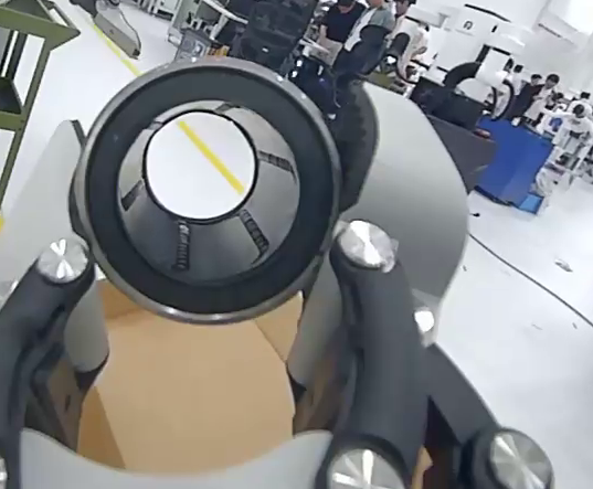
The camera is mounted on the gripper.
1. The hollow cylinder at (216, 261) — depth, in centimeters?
10.9 centimeters
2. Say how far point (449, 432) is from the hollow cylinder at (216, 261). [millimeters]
50 millimeters
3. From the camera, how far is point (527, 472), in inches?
3.1 inches
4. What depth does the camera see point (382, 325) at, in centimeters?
8.3 centimeters
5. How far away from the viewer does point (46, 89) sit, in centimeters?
256.8 centimeters
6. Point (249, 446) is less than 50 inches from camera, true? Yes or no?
yes
